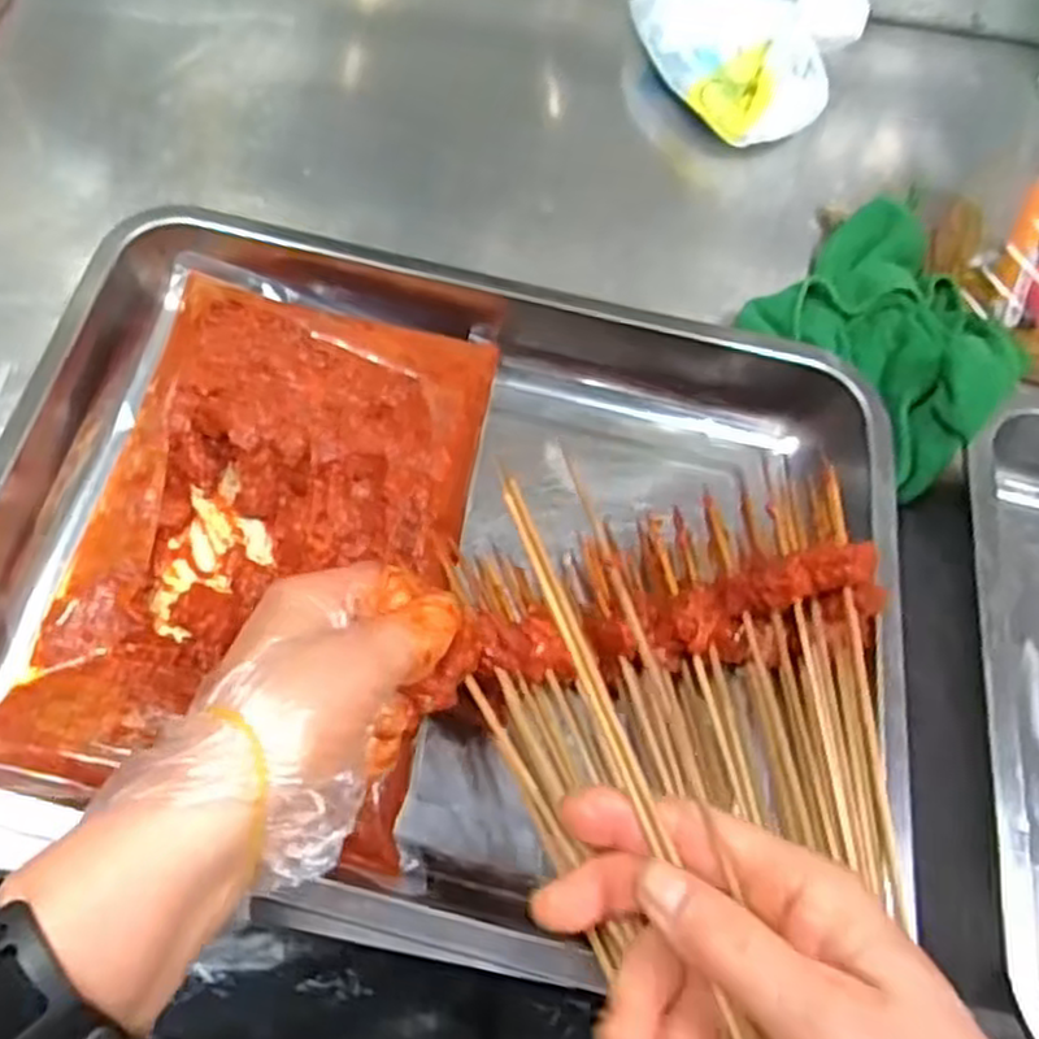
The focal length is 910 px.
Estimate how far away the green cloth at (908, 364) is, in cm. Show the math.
Opposite edges: (814, 251), (980, 431)
Actual size ≈ 12.7 cm
Size in the image = √((980 − 814)² + (431 − 251)²) = 245 px
Depth = focal length × actual size / size in the image = 910 × 12.7 / 245 = 47.2 cm
